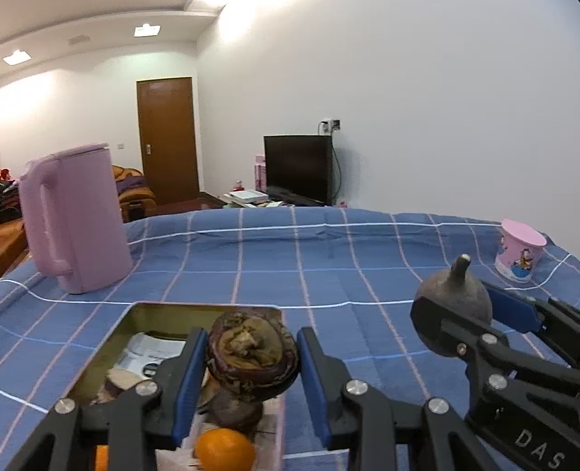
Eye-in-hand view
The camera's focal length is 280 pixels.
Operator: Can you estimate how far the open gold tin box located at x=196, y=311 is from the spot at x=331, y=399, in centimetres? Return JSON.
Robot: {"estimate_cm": 19.9}
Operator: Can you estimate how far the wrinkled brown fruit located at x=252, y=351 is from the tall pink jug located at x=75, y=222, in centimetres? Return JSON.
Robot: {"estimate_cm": 35.2}
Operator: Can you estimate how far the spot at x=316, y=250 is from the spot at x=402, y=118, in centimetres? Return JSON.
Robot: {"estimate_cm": 119.5}
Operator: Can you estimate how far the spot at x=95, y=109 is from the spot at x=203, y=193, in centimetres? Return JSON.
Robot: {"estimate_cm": 227.3}
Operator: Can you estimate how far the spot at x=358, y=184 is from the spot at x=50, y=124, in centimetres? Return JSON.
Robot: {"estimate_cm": 416.9}
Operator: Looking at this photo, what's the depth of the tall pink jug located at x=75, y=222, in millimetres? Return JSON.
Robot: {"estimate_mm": 302}
